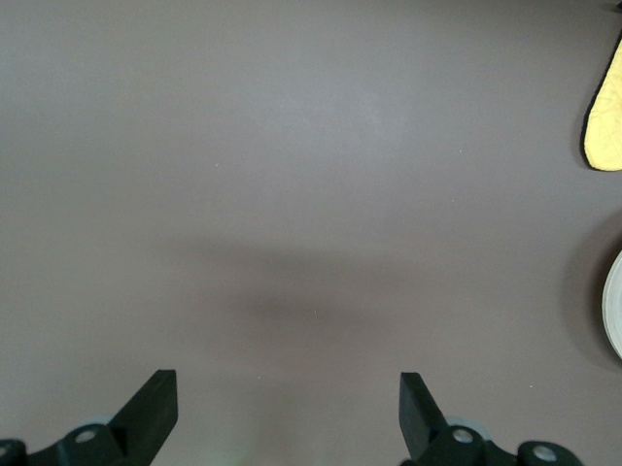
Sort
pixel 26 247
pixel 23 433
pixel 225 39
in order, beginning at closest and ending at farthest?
pixel 225 39, pixel 26 247, pixel 23 433

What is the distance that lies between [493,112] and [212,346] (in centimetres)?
57.8

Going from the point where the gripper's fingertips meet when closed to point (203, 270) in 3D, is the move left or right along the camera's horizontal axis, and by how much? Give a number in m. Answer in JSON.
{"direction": "left", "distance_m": 0.169}

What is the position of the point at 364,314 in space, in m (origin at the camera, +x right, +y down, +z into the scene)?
(0.083, 0.126, 0.616)

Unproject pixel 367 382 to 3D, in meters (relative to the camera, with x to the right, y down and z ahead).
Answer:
(0.091, 0.246, 0.637)

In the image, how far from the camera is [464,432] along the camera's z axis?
103 mm

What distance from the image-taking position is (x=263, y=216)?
59.0 centimetres

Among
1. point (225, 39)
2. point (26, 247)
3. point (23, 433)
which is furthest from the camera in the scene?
point (23, 433)

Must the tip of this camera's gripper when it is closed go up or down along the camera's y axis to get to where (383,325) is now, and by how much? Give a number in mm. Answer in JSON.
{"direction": "down", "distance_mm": 83}

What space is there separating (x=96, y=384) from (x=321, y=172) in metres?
0.534

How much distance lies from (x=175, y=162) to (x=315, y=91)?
0.240 meters

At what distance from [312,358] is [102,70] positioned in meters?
0.558

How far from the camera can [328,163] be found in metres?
0.575

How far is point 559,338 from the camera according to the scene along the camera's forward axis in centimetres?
61.5

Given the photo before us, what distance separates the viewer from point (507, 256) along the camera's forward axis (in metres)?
0.594

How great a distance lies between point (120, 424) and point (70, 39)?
2.099 ft

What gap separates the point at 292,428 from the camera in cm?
65.6

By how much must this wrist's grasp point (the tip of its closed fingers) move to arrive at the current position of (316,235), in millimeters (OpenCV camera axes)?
(14, -65, 429)

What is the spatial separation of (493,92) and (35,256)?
2.515 feet

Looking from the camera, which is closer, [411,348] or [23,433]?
[411,348]

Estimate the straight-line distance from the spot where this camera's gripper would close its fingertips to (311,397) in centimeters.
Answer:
52.5

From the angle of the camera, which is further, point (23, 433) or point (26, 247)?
point (23, 433)

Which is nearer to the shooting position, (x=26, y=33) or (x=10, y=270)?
(x=26, y=33)

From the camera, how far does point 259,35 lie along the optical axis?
54.6 cm

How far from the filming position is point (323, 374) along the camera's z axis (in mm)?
636

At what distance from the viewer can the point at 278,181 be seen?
0.581 m

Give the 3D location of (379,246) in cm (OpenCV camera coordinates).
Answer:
(10.3, 1.4, 59.5)
